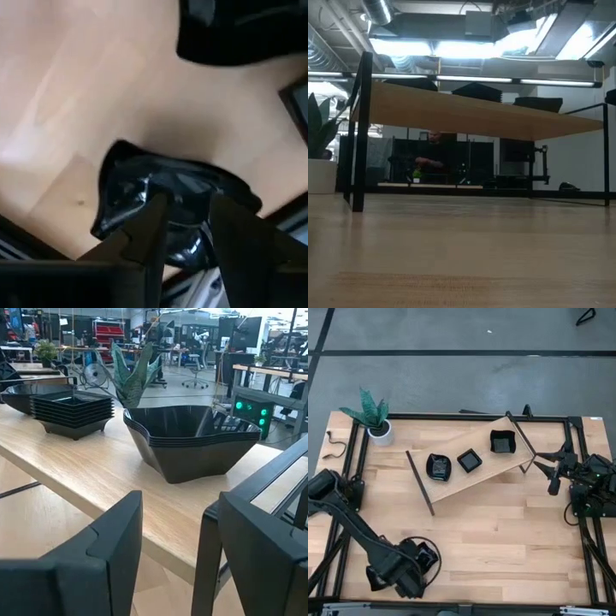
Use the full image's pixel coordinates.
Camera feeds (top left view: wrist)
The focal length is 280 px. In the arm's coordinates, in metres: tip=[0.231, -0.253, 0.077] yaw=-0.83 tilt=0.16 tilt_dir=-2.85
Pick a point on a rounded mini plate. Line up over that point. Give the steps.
Rounded mini plate: pixel (126, 185)
Spot straight below the gripper: (178, 122)
Offset right in the image ≈ -0.034 m
Offset up in the image ≈ -0.038 m
Image right, in the arm's axes = (cos(yaw), sin(yaw)) = (cos(-0.83), sin(-0.83)) = (0.675, -0.738)
Image up, in the arm's axes = (-sin(yaw), cos(yaw)) = (0.738, 0.675)
Move = offset right × image right + offset up × image up = -0.034 × (0.675, -0.738) + (-0.038) × (0.738, 0.675) = (-0.051, -0.001) m
Target = tip + move = (0.231, -0.253) + (-0.051, -0.001) = (0.180, -0.254) m
Length of the move = √((-0.051)² + (-0.001)²) = 0.051 m
Lined up already (within 0.02 m)? 0.051 ≥ 0.02, so no
